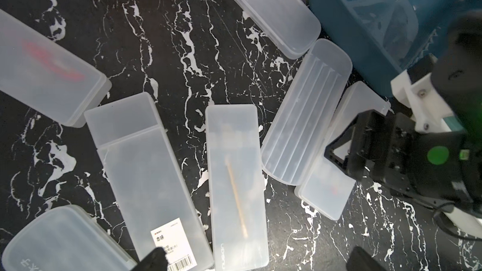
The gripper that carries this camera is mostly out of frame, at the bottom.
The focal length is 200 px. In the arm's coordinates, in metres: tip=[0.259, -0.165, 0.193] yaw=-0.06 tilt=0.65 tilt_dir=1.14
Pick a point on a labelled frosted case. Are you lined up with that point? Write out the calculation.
Labelled frosted case: at (152, 187)
Where the gripper would land, going straight down: (225, 206)
Gap right in the picture ≈ -0.083 m
Gap up in the picture ≈ 0.023 m
Picture right, in the arm's axes = (cos(yaw), sin(yaw)) = (cos(-0.06), sin(-0.06)) = (0.998, -0.060)
Picture up, in the arm's axes = (-sin(yaw), cos(yaw)) = (0.060, 0.998)
Move = gap right · picture right + gap up · picture up = -0.083 · (0.998, -0.060) + 0.023 · (0.060, 0.998) = (-0.081, 0.028) m
New position = tip + move = (0.259, -0.165) + (-0.081, 0.028) = (0.178, -0.137) m
Length of the move = √((-0.081)² + 0.028²) = 0.086 m
Lined up (within 0.02 m)? 0.086 ≥ 0.02, so no
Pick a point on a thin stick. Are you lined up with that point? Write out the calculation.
Thin stick: at (236, 187)
Where the gripper would land, going straight down: (225, 206)
Gap right in the picture ≈ 0.014 m
Gap up in the picture ≈ 0.021 m
Picture right, in the arm's axes = (cos(yaw), sin(yaw)) = (cos(-0.06), sin(-0.06)) = (0.998, -0.060)
Picture up, in the arm's axes = (-sin(yaw), cos(yaw)) = (0.060, 0.998)
Move = gap right · picture right + gap up · picture up = 0.014 · (0.998, -0.060) + 0.021 · (0.060, 0.998) = (0.015, 0.020) m
New position = tip + move = (0.259, -0.165) + (0.015, 0.020) = (0.274, -0.145) m
Length of the move = √(0.015² + 0.020²) = 0.025 m
Lined up (within 0.02 m)? 0.025 ≥ 0.02, so no
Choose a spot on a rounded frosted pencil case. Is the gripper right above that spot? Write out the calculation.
Rounded frosted pencil case: at (65, 258)
Where the gripper would land, going straight down: (225, 206)
Gap right in the picture ≈ -0.165 m
Gap up in the picture ≈ -0.045 m
Picture right, in the arm's axes = (cos(yaw), sin(yaw)) = (cos(-0.06), sin(-0.06)) = (0.998, -0.060)
Picture up, in the arm's axes = (-sin(yaw), cos(yaw)) = (0.060, 0.998)
Move = gap right · picture right + gap up · picture up = -0.165 · (0.998, -0.060) + (-0.045) · (0.060, 0.998) = (-0.167, -0.035) m
New position = tip + move = (0.259, -0.165) + (-0.167, -0.035) = (0.092, -0.200) m
Length of the move = √((-0.167)² + (-0.035)²) = 0.171 m
Lined up (within 0.02 m)? 0.171 ≥ 0.02, so no
